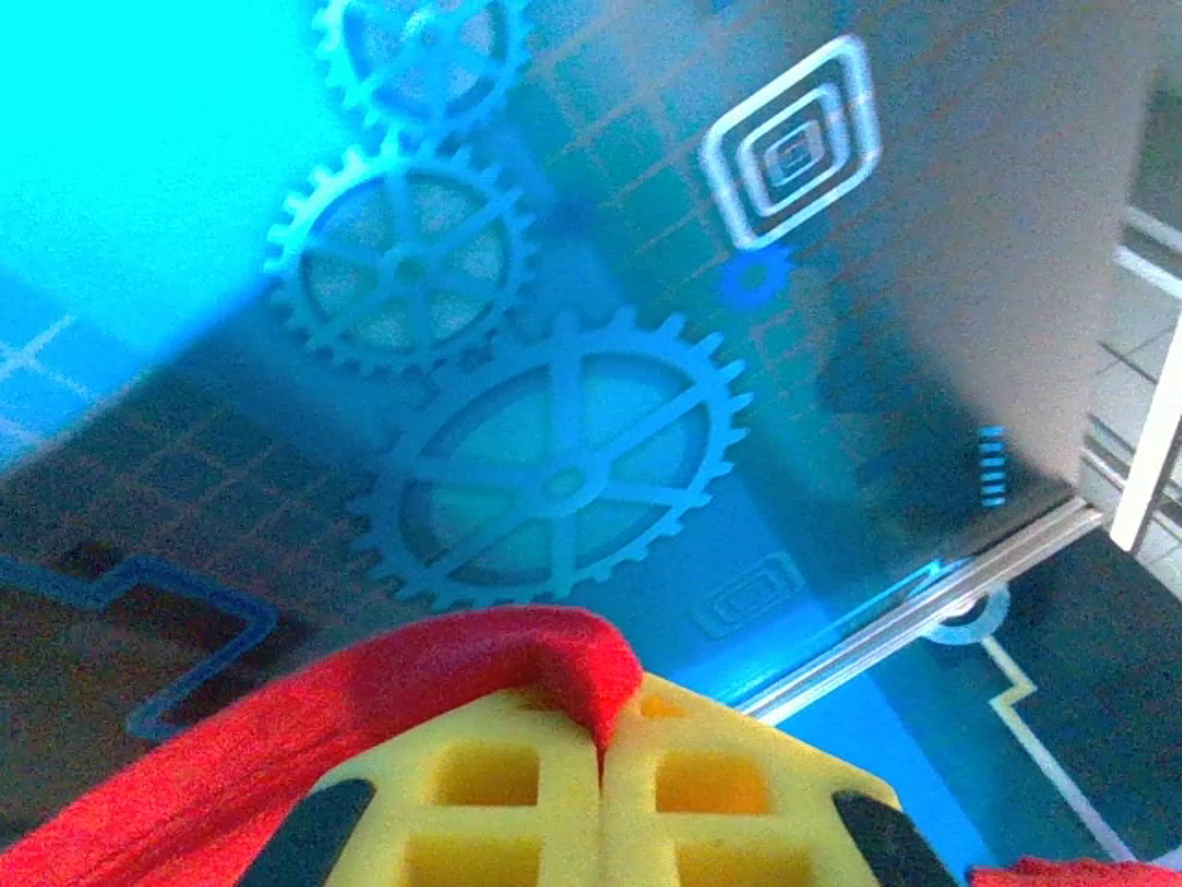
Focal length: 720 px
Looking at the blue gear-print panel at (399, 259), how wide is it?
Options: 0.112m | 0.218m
0.112m
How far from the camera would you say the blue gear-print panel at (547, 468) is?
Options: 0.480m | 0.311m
0.480m
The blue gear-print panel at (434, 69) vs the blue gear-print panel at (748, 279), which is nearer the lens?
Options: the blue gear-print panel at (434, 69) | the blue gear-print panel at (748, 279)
the blue gear-print panel at (434, 69)
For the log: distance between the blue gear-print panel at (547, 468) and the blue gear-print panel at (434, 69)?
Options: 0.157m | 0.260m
0.260m
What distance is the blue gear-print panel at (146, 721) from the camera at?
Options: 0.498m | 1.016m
0.498m
